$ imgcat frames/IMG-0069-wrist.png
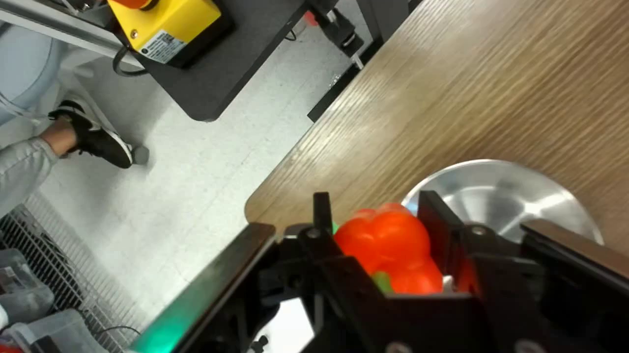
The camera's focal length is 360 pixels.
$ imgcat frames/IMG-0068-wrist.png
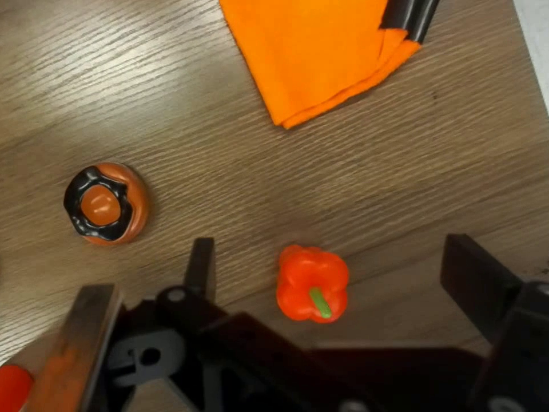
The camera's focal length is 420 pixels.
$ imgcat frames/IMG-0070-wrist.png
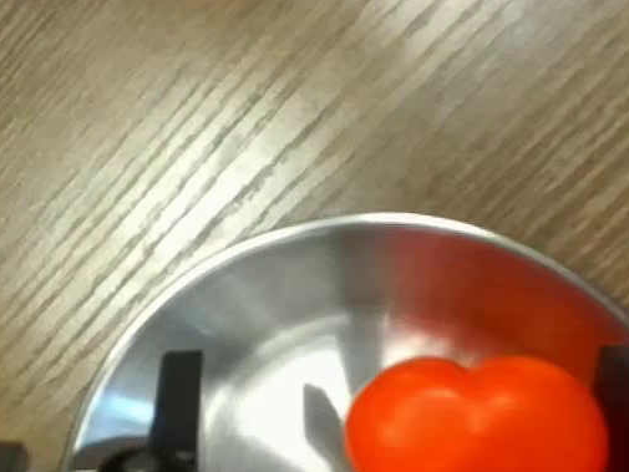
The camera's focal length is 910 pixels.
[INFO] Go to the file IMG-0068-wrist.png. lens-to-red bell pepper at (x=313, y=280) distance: 27 centimeters
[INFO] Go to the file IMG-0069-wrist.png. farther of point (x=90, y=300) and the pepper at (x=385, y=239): point (x=90, y=300)
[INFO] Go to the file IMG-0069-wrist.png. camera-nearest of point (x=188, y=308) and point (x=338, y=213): point (x=188, y=308)
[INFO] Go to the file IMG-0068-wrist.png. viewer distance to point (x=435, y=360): 9 centimeters
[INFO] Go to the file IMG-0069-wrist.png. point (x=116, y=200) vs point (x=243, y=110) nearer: point (x=243, y=110)
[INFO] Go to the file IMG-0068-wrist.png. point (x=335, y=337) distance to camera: 33 centimeters
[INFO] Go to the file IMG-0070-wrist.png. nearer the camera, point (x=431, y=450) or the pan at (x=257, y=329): point (x=431, y=450)
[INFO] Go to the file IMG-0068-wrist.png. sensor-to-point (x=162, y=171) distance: 31 centimeters
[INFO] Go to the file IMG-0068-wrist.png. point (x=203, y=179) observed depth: 31 centimeters
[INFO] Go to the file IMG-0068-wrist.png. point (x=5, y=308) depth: 33 centimeters
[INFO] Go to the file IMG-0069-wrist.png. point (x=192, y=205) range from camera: 120 centimeters
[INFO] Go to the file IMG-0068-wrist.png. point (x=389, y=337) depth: 33 centimeters
